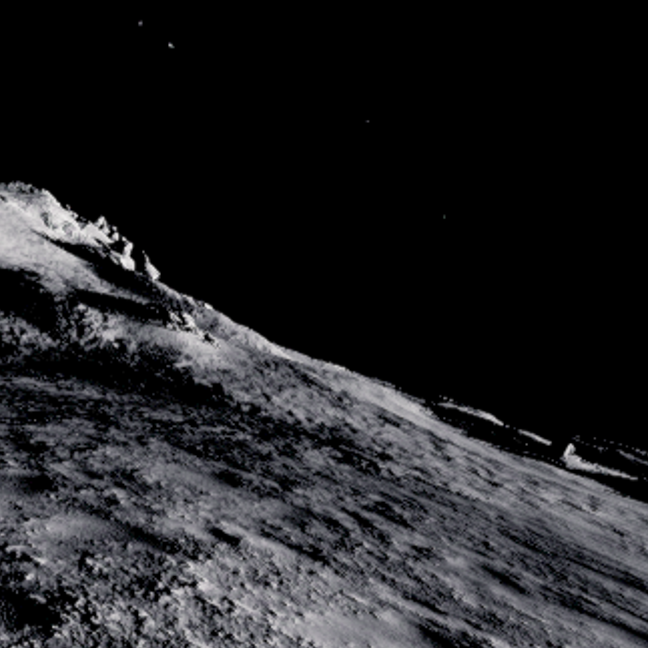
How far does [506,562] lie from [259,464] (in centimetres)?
496

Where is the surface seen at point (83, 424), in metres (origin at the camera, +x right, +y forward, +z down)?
(-4.61, 12.05, 1.90)

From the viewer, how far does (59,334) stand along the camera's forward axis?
34.5 m

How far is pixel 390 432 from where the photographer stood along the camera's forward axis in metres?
34.2

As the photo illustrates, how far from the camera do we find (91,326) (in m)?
37.4

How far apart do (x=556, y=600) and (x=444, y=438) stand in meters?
35.2

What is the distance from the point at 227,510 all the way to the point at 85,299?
3826 cm

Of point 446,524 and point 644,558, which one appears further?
point 644,558

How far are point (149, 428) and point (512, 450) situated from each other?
52842mm

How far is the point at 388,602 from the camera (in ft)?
19.1

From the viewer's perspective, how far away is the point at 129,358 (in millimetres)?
34277

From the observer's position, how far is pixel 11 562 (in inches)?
150

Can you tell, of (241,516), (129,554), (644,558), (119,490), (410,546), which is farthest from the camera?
(644,558)

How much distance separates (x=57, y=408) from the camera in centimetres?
1325

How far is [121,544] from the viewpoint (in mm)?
4912

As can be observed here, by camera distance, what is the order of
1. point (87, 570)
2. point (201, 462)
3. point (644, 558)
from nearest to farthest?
point (87, 570)
point (201, 462)
point (644, 558)

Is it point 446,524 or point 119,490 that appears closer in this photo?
point 119,490

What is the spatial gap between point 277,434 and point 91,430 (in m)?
9.70

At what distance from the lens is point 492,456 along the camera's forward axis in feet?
147

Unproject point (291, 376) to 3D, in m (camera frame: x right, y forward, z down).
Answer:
(-2.49, 46.81, 3.74)

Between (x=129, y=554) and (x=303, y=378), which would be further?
(x=303, y=378)

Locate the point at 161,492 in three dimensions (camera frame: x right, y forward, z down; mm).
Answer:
(-2014, 7875, 2053)

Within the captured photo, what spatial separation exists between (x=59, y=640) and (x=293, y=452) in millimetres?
14014
